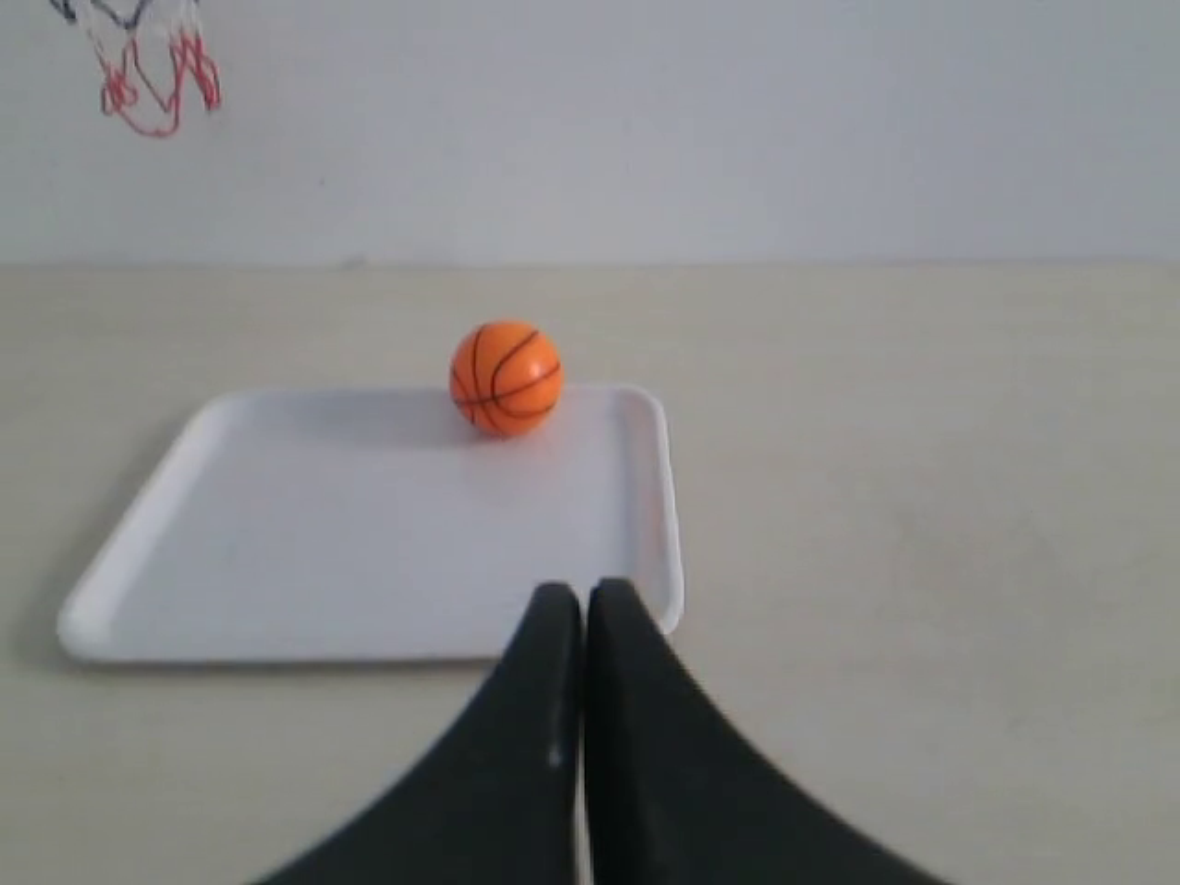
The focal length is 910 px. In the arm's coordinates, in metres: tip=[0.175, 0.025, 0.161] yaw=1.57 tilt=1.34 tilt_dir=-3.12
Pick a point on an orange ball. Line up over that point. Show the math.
Orange ball: pixel (507, 377)
Spot straight below the gripper: below the picture
Gap right in the picture ≈ -0.046 m
Gap up in the picture ≈ 0.304 m
Picture right, in the arm's axes = (cos(yaw), sin(yaw)) = (cos(1.57), sin(1.57)) = (0.001, 1.000)
Picture up, in the arm's axes = (-sin(yaw), cos(yaw)) = (-1.000, 0.001)
Move = gap right · picture right + gap up · picture up = -0.046 · (0.001, 1.000) + 0.304 · (-1.000, 0.001) = (-0.304, -0.046) m
New position = tip + move = (0.175, 0.025) + (-0.304, -0.046) = (-0.129, -0.021) m
Length of the move = √((-0.304)² + (-0.046)²) = 0.307 m
Lined up before moving (within 0.02 m)? 0.307 ≥ 0.02, so no
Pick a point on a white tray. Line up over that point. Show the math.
White tray: pixel (330, 533)
Spot straight below the gripper: below the picture
Gap right in the picture ≈ -0.129 m
Gap up in the picture ≈ 0.243 m
Picture right, in the arm's axes = (cos(yaw), sin(yaw)) = (cos(1.57), sin(1.57)) = (0.001, 1.000)
Picture up, in the arm's axes = (-sin(yaw), cos(yaw)) = (-1.000, 0.001)
Move = gap right · picture right + gap up · picture up = -0.129 · (0.001, 1.000) + 0.243 · (-1.000, 0.001) = (-0.243, -0.129) m
New position = tip + move = (0.175, 0.025) + (-0.243, -0.129) = (-0.068, -0.104) m
Length of the move = √((-0.243)² + (-0.129)²) = 0.275 m
Lined up before moving (within 0.02 m)? 0.275 ≥ 0.02, so no
